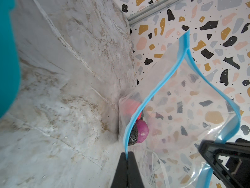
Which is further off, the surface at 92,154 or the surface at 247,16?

Farther: the surface at 247,16

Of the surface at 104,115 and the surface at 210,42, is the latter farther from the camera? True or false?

True.

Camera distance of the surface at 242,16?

The depth is 38.6 cm.

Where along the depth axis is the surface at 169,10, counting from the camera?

Around 47.8 cm.

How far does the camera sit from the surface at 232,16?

39.7 cm, roughly.

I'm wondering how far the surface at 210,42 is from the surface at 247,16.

Just about 11.6 cm.

